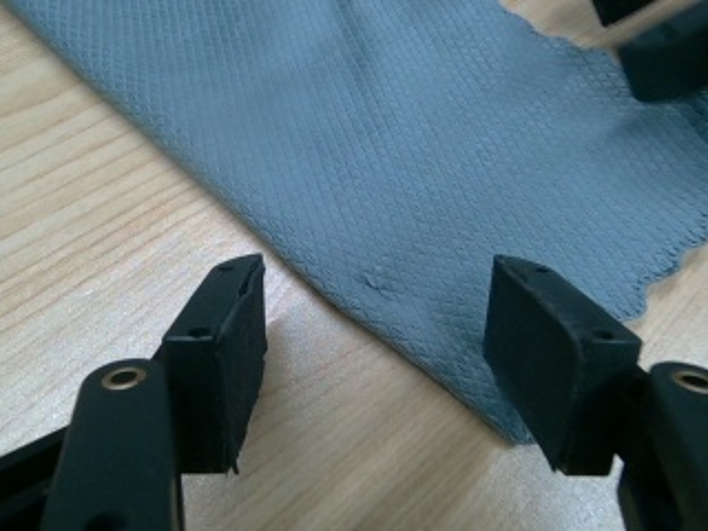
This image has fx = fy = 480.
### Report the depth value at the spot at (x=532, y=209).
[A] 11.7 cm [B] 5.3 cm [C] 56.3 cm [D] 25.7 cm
A

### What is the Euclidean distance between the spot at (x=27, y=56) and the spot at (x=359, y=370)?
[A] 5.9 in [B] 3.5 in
A

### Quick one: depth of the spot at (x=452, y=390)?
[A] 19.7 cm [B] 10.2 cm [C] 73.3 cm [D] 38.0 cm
B

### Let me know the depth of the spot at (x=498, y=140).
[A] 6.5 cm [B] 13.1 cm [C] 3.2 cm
B

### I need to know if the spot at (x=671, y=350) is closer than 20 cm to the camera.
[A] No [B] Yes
B

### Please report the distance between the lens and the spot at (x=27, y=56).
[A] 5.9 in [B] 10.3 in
A

